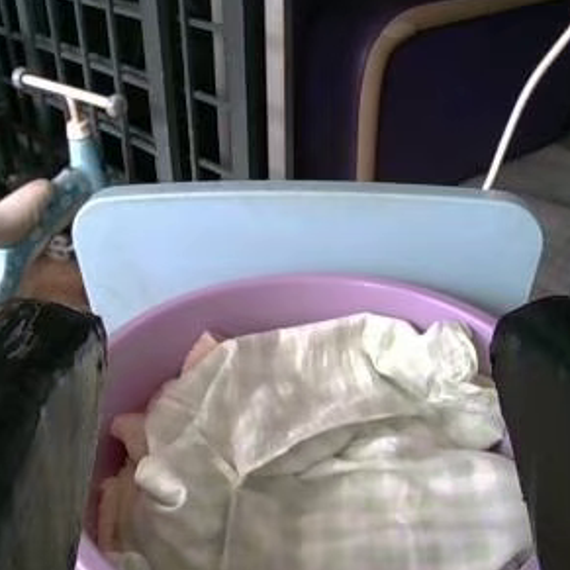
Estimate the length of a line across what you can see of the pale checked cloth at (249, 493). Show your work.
True span ≈ 25.6 cm
Opposite edges: (98, 520), (495, 450)
Apparent span = √((495 - 98)² + (520 - 450)²) = 403 px
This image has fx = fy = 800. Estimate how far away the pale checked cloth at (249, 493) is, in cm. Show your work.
Distance = focal length × true span / apparent span = 800 × 25.6 / 403 = 50.8 cm
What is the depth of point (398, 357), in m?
0.571
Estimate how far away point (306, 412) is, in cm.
54.7
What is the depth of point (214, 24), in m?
1.388
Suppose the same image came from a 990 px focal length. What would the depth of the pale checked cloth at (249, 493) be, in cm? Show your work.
Distance = focal length × true span / apparent span = 990 × 25.6 / 403 = 62.9 cm
